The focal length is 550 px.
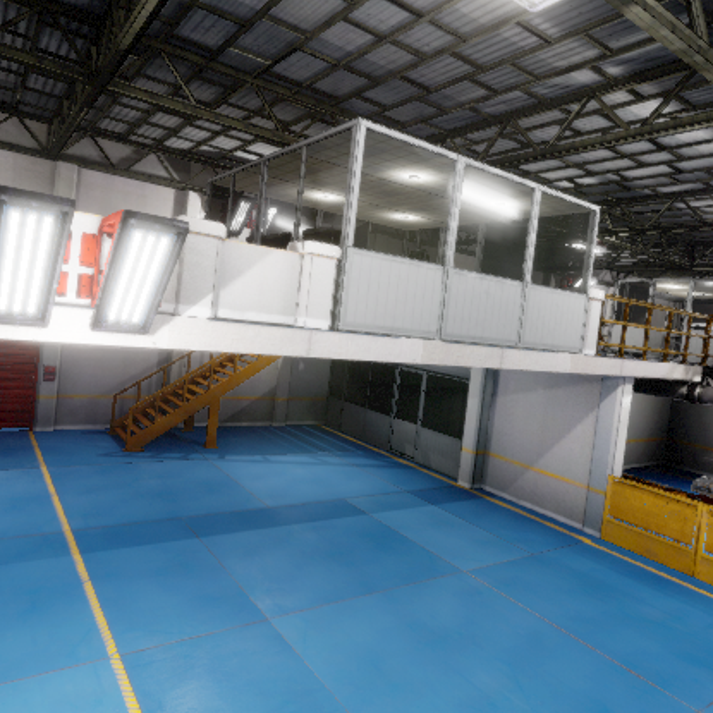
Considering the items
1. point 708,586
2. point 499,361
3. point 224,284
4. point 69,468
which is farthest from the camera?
point 69,468

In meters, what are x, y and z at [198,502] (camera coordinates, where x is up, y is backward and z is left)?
(-3.20, -12.17, 3.48)

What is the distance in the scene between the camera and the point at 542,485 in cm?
1423

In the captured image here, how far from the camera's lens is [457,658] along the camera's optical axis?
24.8ft

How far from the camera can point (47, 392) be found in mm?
16433

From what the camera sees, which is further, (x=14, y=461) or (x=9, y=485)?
(x=14, y=461)

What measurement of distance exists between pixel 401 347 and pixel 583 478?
24.3 feet

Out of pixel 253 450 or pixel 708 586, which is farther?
pixel 253 450

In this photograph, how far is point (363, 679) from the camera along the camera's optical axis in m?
6.90

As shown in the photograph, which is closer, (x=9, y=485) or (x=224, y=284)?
(x=224, y=284)

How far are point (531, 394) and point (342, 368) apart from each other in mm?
9634

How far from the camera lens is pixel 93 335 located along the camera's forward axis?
19.6 ft

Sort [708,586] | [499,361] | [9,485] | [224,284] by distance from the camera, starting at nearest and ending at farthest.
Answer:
[224,284]
[499,361]
[708,586]
[9,485]

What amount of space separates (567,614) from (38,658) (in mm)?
7664

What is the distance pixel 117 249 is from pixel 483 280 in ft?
20.2

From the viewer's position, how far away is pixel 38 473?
1284 centimetres

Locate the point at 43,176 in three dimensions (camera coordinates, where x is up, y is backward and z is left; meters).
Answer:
(5.28, -15.80, 9.13)

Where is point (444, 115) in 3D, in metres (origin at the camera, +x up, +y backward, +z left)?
(5.46, -12.30, -1.98)

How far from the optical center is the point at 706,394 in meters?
13.9

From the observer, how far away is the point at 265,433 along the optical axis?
19551mm

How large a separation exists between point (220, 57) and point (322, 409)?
14305 millimetres

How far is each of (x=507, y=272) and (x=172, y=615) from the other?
23548mm

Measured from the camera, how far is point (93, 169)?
16.4 metres
